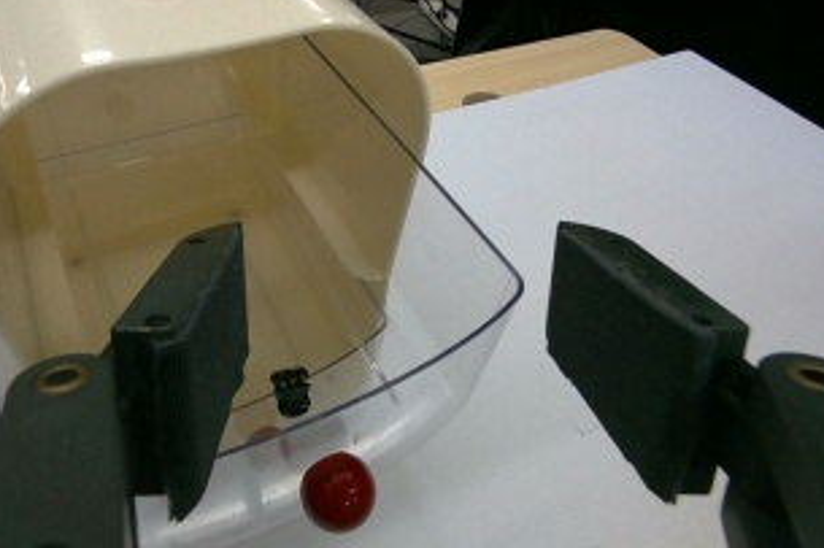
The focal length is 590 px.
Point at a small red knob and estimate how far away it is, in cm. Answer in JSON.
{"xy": [339, 492], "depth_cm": 13.0}
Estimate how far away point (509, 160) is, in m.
0.460
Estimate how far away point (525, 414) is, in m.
0.308
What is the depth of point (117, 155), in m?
0.305
